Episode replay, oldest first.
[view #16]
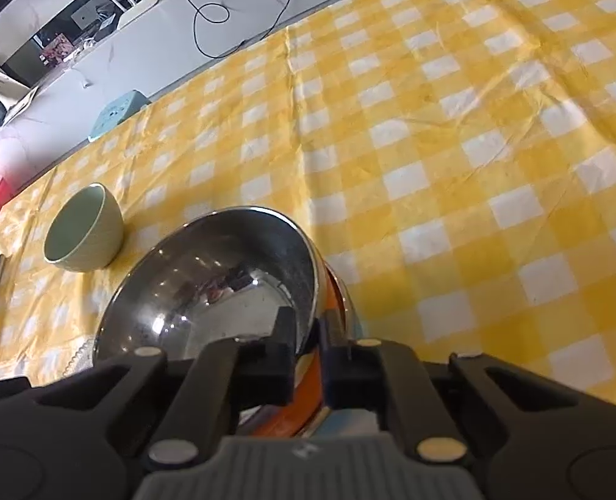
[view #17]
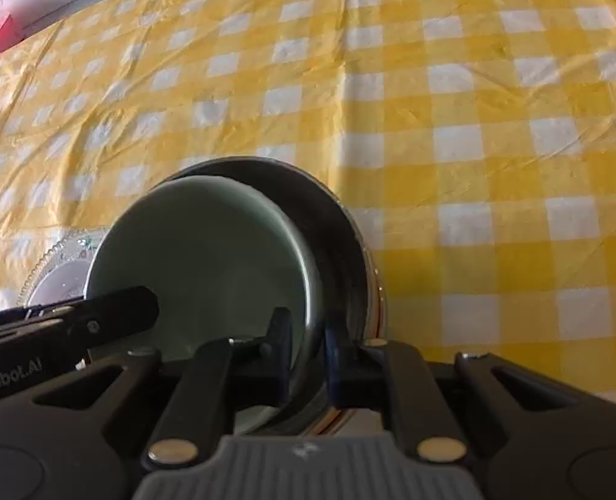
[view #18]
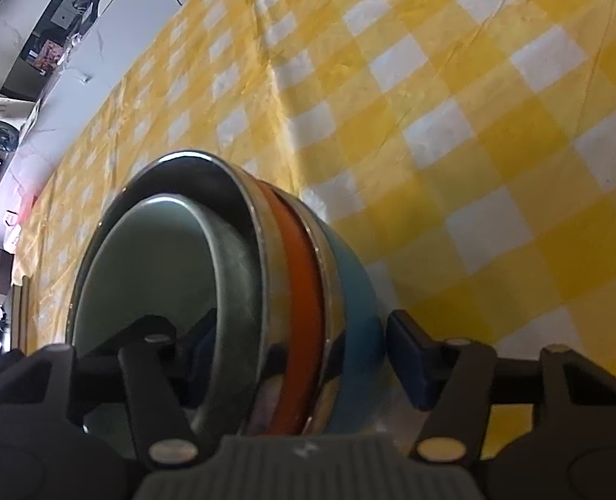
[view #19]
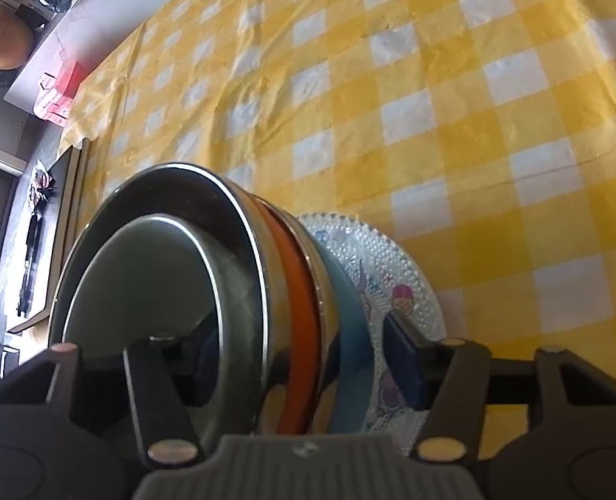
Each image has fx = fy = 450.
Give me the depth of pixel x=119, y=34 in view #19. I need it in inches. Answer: 65.1 in
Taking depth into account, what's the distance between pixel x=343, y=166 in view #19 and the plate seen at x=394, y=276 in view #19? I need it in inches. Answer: 3.3 in
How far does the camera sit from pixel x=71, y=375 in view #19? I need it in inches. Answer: 3.0 in
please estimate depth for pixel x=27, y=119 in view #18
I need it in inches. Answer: 67.1 in
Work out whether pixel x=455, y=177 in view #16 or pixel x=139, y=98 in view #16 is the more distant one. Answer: Pixel x=139, y=98 in view #16
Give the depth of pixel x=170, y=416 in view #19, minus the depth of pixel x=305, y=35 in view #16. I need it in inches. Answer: -17.6 in
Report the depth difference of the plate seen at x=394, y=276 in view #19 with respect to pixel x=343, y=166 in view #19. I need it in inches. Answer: -2.3 in
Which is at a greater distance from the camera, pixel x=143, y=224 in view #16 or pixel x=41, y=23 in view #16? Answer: Pixel x=41, y=23 in view #16
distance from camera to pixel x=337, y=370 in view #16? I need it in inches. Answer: 3.7 in
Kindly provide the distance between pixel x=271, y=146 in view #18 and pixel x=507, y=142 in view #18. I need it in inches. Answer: 5.9 in
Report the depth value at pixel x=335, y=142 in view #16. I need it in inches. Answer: 14.9 in
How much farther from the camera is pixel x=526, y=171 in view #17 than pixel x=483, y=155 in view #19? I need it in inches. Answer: 1.8 in
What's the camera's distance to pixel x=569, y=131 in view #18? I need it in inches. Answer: 6.2 in
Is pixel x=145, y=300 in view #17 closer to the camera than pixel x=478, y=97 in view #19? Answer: Yep
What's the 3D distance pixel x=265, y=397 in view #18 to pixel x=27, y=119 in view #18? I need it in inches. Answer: 83.4 in
